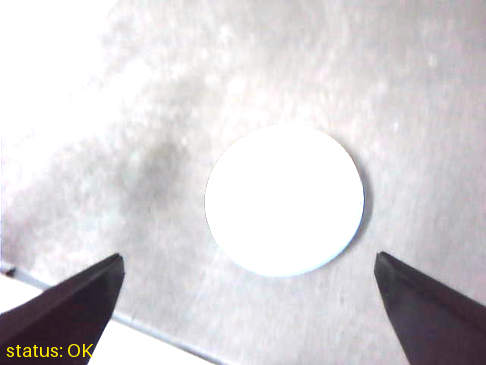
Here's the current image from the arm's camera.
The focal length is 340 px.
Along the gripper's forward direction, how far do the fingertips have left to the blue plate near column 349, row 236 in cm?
24.9

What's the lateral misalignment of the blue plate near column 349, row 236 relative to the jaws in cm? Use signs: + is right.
11.8

